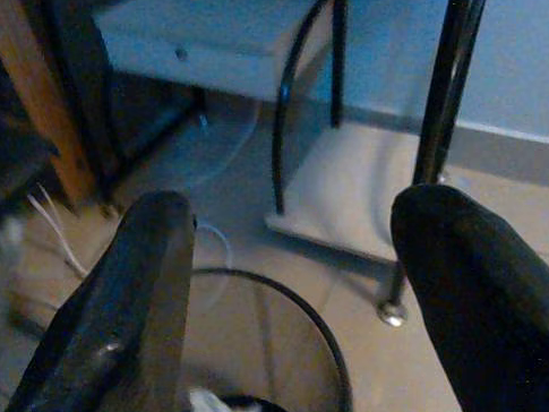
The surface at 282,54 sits 634 millimeters from the camera.
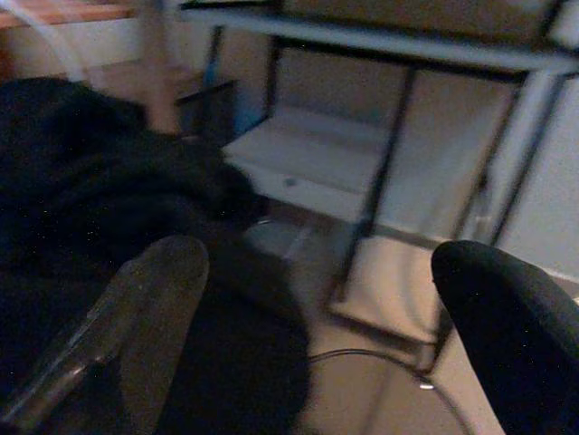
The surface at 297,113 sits 949 millimeters from the camera.
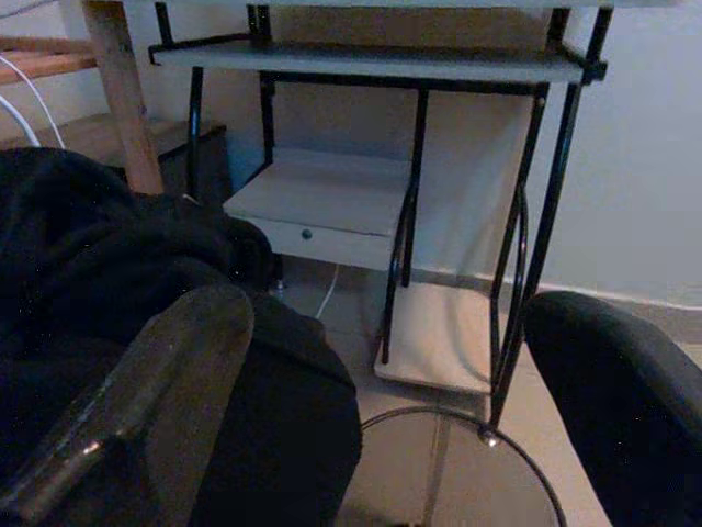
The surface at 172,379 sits 65 millimeters from the camera.
